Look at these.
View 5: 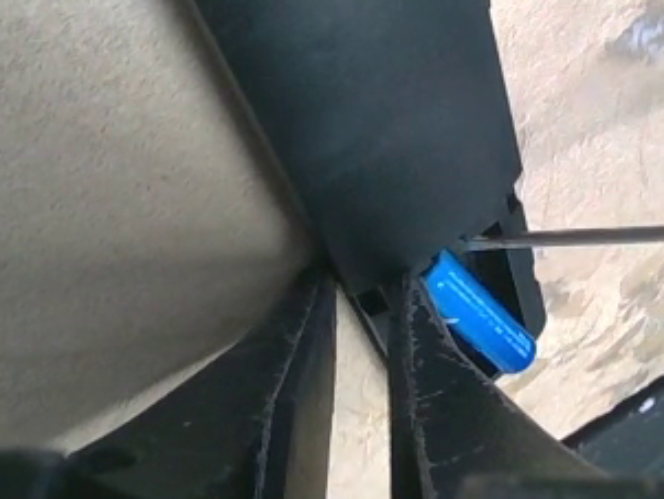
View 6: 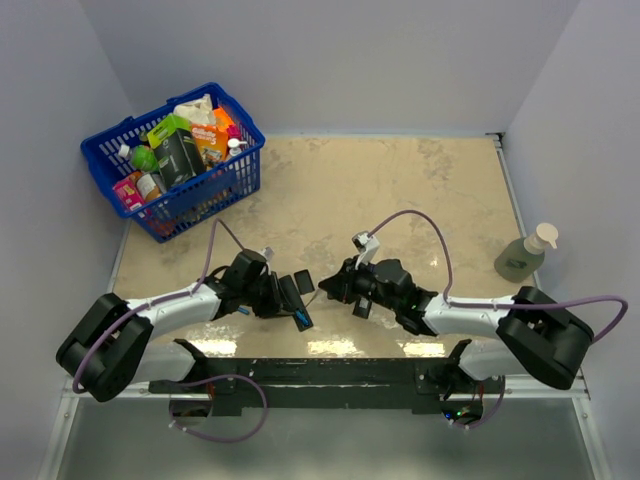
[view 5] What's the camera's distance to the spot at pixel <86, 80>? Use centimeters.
Looks like 10.5 cm.

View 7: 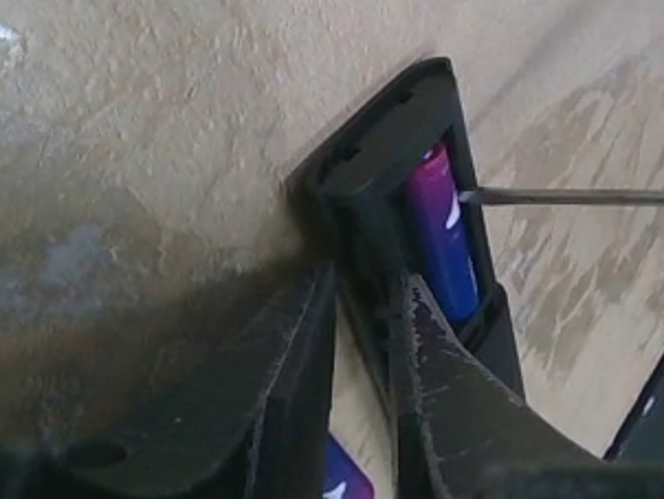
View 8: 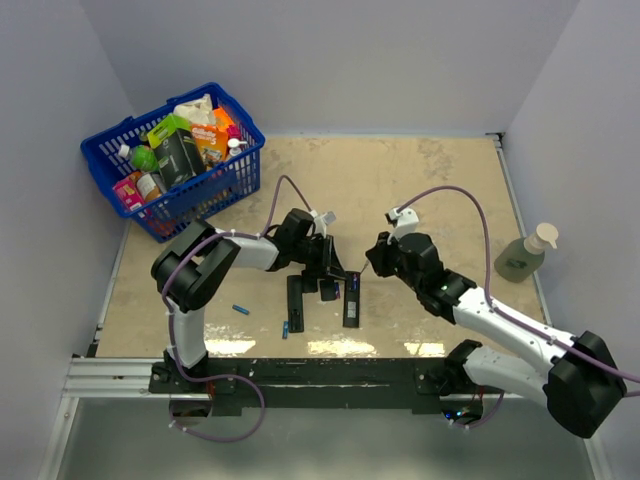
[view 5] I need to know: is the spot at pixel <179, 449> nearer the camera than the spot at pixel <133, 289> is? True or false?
True

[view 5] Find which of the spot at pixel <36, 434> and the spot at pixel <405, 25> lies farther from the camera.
I think the spot at pixel <36, 434>.

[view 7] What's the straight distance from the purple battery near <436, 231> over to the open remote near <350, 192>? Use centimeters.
About 2.6 cm apart.

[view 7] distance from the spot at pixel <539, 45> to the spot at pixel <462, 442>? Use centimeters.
Straight line: 13.2 cm.

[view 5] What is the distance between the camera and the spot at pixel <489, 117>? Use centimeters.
Estimated at 13.6 cm.

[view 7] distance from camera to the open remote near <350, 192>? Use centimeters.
13.8 cm, roughly.

